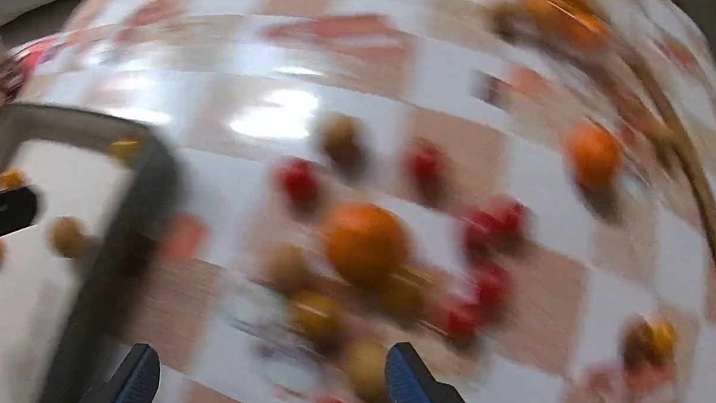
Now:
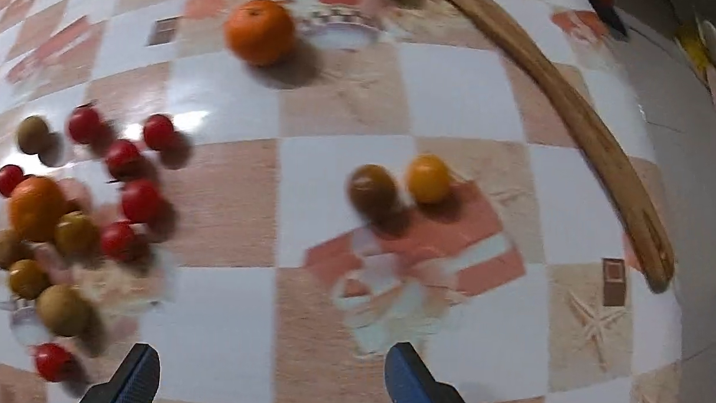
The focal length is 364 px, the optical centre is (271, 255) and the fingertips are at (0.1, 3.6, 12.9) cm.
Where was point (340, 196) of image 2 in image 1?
[614, 332]
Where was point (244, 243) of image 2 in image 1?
[550, 350]
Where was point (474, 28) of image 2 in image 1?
[697, 210]
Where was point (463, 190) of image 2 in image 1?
[668, 350]
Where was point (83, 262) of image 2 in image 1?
[398, 320]
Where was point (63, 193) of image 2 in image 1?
[402, 239]
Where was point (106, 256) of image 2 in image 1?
[427, 323]
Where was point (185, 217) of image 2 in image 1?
[512, 311]
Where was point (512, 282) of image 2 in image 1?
out of view
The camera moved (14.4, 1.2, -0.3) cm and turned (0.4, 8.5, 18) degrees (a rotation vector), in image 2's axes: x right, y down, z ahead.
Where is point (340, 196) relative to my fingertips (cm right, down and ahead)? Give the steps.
Same point in image 1: (614, 332)
Lens distortion: too large to triangulate
Depth by eye: about 16.1 cm
Right of the camera = (x - centre x) * depth / focal length = (340 - 271) * 16.1 / 364 = 3.1 cm
Down from the camera = (y - centre y) * depth / focal length = (196 - 255) * 16.1 / 364 = -2.6 cm
From the fingertips = (right, down, depth) - fingertips = (3.1, -2.6, 16.1) - (0.1, 3.6, 12.9) = (3.0, -6.2, 3.2) cm
Would the fingertips close on that exact spot? no
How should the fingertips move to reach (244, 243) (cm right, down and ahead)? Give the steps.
Same point in image 1: (550, 350)
Lens distortion: too large to triangulate
Depth by eye: about 16.5 cm
Right of the camera = (x - centre x) * depth / focal length = (244 - 271) * 16.5 / 364 = -1.2 cm
Down from the camera = (y - centre y) * depth / focal length = (243 - 255) * 16.5 / 364 = -0.5 cm
From the fingertips = (right, down, depth) - fingertips = (-1.2, -0.5, 16.5) - (0.1, 3.6, 12.9) = (-1.3, -4.1, 3.6) cm
Would the fingertips close on that exact spot? no
